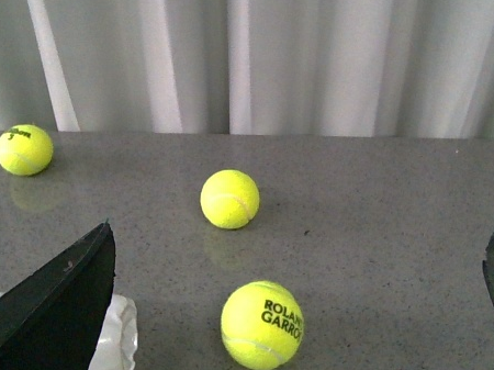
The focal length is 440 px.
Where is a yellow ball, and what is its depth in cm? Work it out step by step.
Pixel: (261, 315)
Edge pixels: (242, 286), (281, 364)
Span in the image = sqrt((281 - 242)**2 + (364 - 286)**2) = 87 px
Real span ~ 6.5 cm
Depth = focal length * real span / span in the image = 440 * 6.5 / 87 = 32.9 cm
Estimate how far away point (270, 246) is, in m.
0.487
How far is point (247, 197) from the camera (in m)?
0.486
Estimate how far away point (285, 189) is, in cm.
58.0
